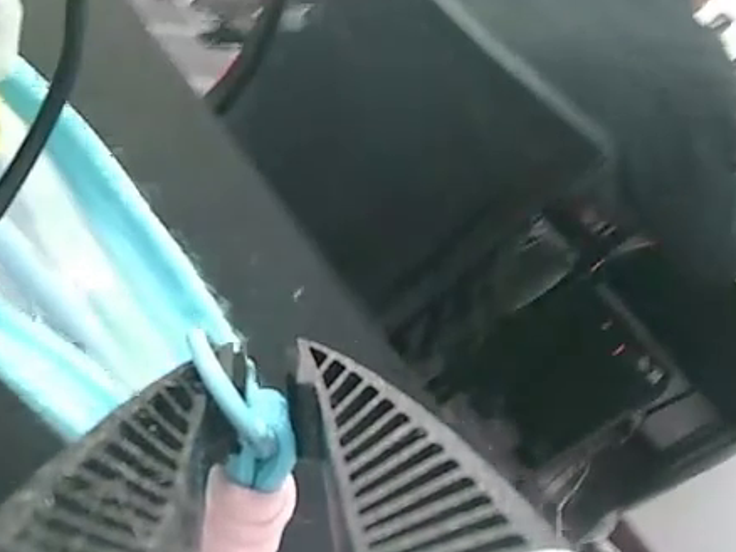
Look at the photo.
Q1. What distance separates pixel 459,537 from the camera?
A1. Around 9.1 cm.

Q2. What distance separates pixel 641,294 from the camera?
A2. Around 145.0 cm.

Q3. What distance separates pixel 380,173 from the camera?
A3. Around 77.0 cm.

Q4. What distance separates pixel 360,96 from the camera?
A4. Around 73.7 cm.

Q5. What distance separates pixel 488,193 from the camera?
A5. Around 72.4 cm.

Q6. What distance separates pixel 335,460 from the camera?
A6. Around 10.4 cm.

